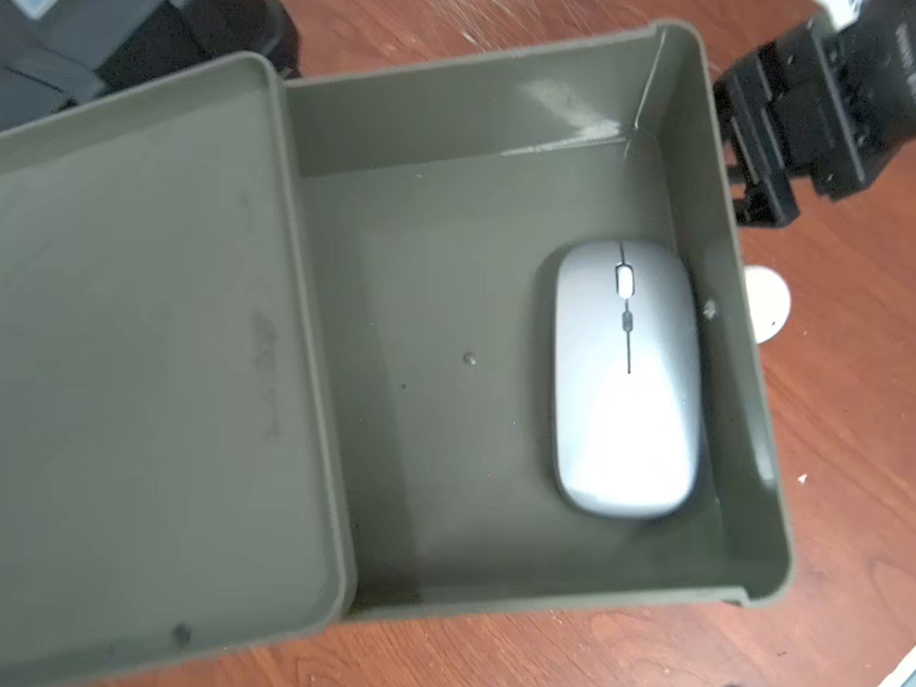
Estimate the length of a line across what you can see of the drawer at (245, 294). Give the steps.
Real span: about 19.1 cm
Opposite edges: (212, 62), (294, 636)
Span in pixels = sqrt((294 - 212)^2 + (636 - 62)^2) = 580 px
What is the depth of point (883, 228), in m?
0.380
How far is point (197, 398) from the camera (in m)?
0.184
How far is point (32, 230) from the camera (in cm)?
21.1
